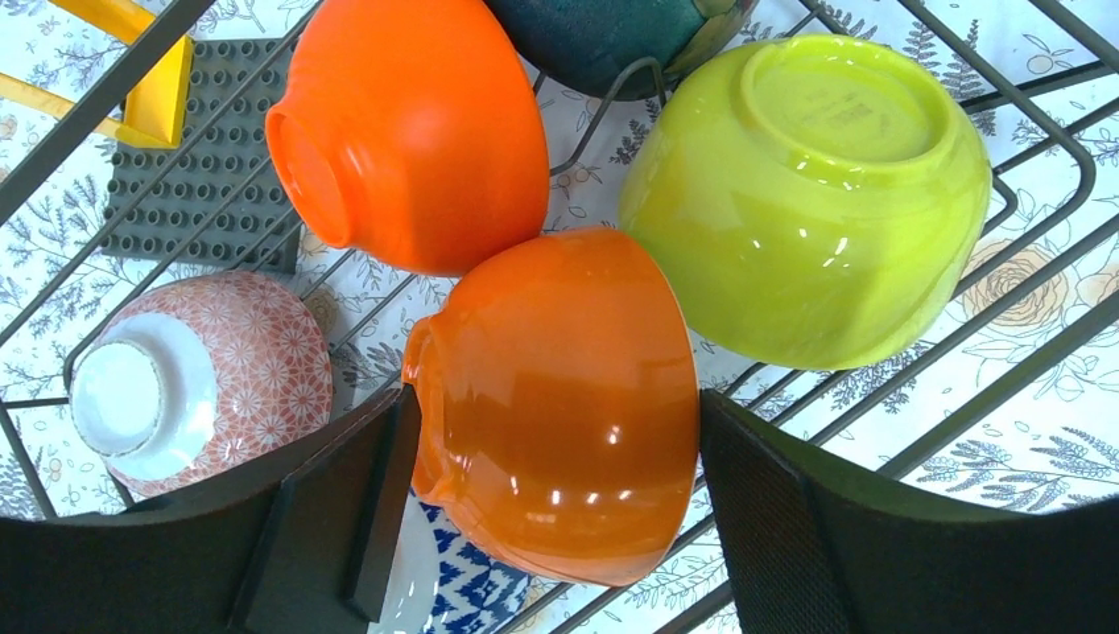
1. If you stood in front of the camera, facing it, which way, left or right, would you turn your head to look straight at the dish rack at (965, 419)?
left
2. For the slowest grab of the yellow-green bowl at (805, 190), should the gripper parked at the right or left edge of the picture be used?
left
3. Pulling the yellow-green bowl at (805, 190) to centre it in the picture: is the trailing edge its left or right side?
right
